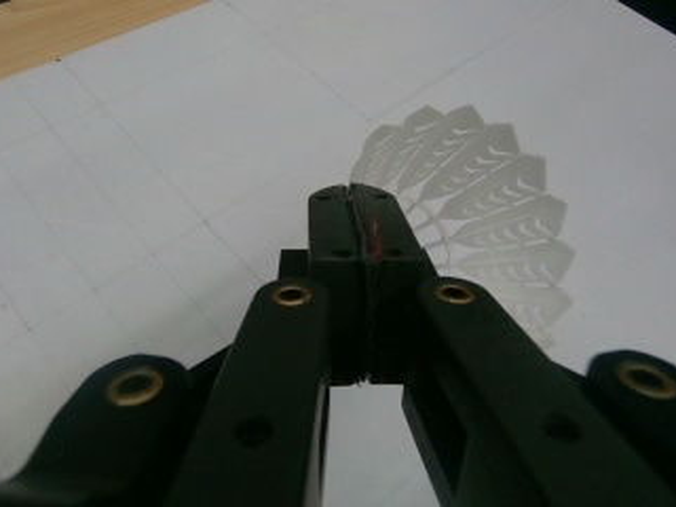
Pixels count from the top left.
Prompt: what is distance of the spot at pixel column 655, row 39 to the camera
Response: 14.8 inches

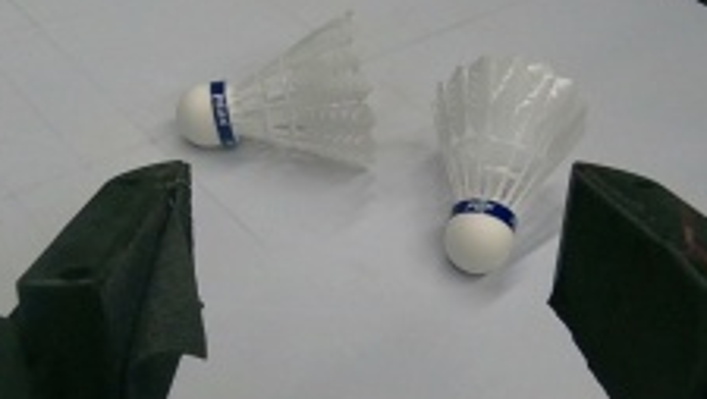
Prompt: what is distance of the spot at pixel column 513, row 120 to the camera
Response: 10.3 inches

